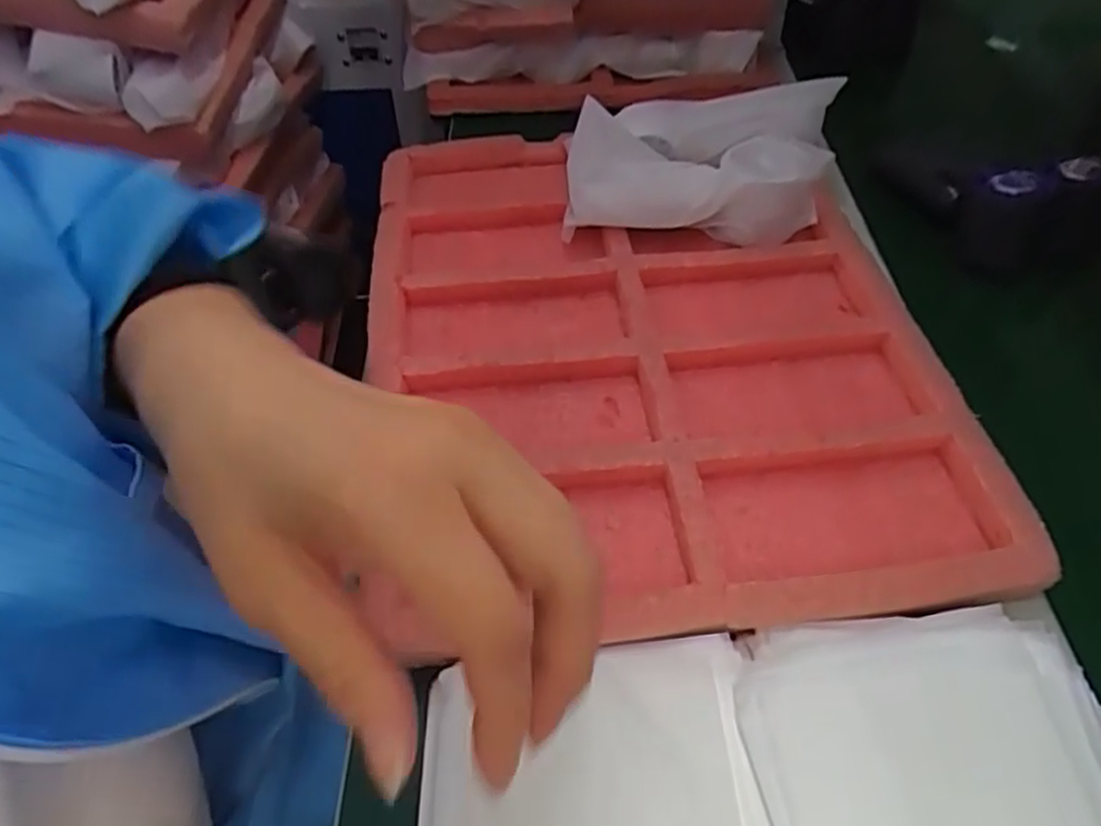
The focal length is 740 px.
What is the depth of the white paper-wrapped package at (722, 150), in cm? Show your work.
Opposite edges: (566, 161), (832, 161)
Real span ≈ 19.5 cm
Apparent span = 832 − 566 = 266 px
Distance = focal length × real span ÷ apparent span = 740 × 19.5 ÷ 266 = 54.2 cm
